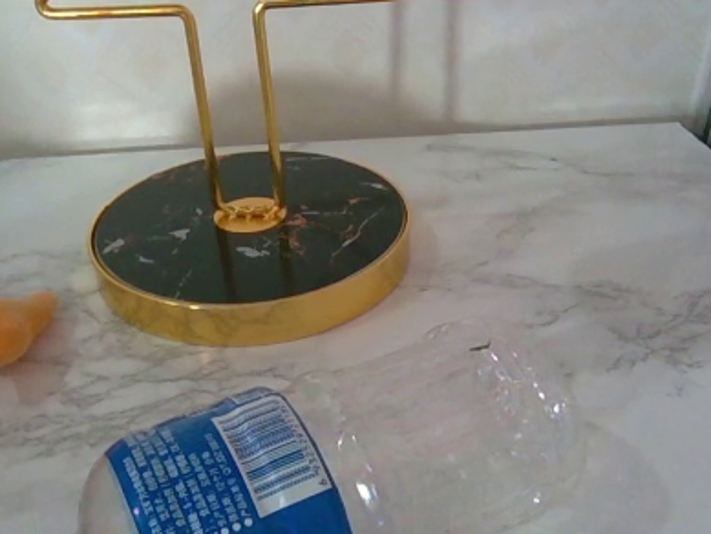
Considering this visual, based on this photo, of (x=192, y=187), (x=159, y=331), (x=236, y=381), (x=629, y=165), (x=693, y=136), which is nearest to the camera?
(x=236, y=381)

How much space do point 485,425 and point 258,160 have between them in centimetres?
21.2

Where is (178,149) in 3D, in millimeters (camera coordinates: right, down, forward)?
(-120, -80, 489)

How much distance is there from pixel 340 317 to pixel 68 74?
0.27 metres

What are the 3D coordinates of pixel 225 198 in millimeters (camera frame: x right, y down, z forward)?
(-66, -34, 365)

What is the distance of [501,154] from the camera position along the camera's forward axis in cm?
45.4

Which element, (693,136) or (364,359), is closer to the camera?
(364,359)

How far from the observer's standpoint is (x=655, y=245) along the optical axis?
36.0cm

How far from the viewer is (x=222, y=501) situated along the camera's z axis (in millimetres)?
154

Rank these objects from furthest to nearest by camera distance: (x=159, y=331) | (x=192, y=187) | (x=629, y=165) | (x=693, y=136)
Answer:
(x=693, y=136)
(x=629, y=165)
(x=192, y=187)
(x=159, y=331)

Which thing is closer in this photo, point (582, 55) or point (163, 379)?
point (163, 379)

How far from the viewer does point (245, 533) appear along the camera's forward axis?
0.497ft

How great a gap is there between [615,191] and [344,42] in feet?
0.62

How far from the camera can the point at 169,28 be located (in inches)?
17.63

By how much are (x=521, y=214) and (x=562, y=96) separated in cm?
14.5

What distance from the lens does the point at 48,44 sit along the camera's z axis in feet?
1.46

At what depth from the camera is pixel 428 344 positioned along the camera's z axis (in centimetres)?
29.7

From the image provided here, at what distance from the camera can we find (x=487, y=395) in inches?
10.65

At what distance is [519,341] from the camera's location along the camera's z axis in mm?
298

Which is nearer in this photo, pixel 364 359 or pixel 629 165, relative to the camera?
pixel 364 359

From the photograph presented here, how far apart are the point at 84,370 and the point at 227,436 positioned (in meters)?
0.14

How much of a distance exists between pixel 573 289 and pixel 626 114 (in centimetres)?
22.5

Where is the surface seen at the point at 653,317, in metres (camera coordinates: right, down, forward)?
(0.127, 0.022, 0.311)
